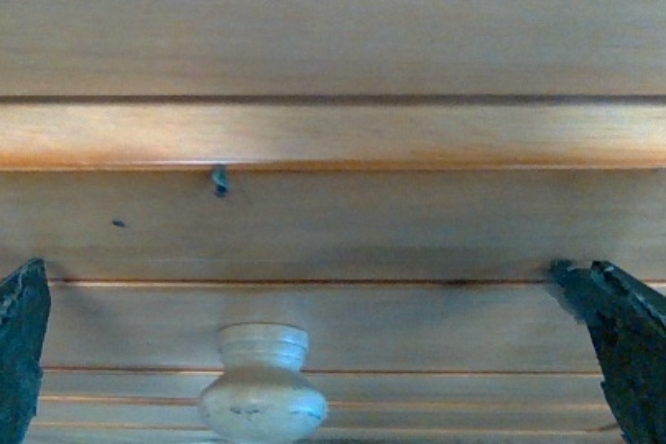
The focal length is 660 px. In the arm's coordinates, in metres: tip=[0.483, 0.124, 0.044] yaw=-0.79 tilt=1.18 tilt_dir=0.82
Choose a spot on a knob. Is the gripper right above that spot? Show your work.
Knob: pixel (263, 398)
Going straight down, the gripper lands at: (302, 274)
Error right in the picture ≈ -0.008 m
Error up in the picture ≈ -0.012 m
Picture right, in the arm's axes = (cos(yaw), sin(yaw)) = (cos(-0.79), sin(-0.79)) = (0.704, -0.710)
Picture up, in the arm's axes = (-sin(yaw), cos(yaw)) = (0.710, 0.704)
Move = error right · picture right + error up · picture up = -0.008 · (0.704, -0.710) + (-0.012) · (0.710, 0.704) = (-0.014, -0.003) m
Goal = tip + move = (0.483, 0.124) + (-0.014, -0.003) = (0.469, 0.121) m
Length of the move = √((-0.014)² + (-0.003)²) = 0.014 m
Lined up (within 0.02 m)? 0.014 < 0.02, so yes
